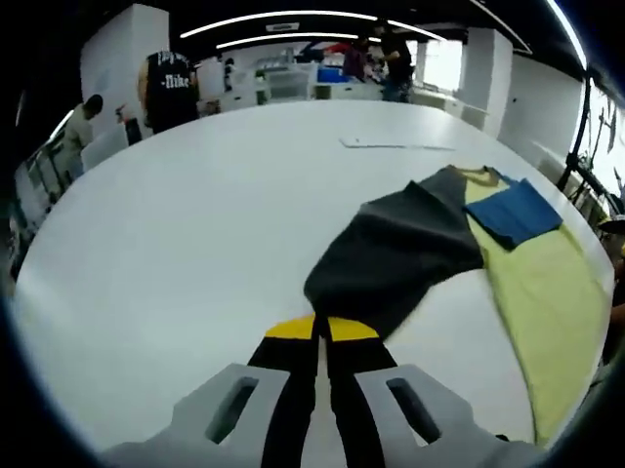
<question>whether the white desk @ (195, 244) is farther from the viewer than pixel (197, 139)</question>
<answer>No</answer>
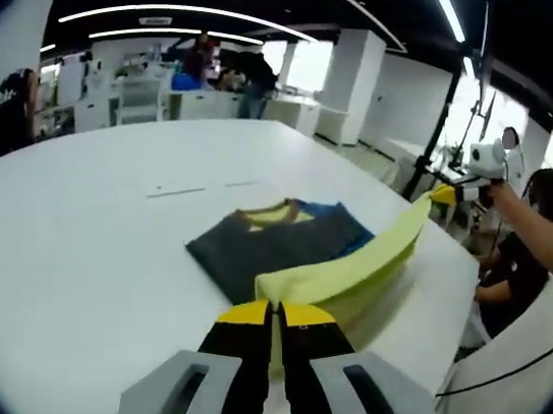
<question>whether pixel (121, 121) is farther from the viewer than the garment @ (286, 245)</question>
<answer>Yes</answer>
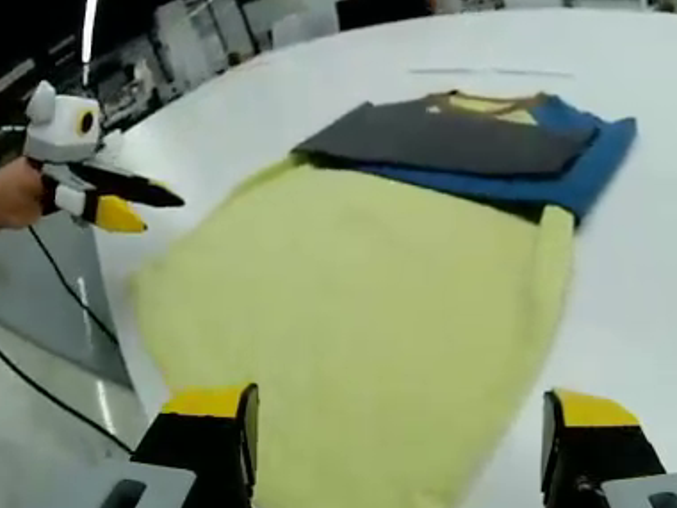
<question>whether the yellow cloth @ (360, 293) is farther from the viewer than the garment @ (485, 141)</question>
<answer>No</answer>
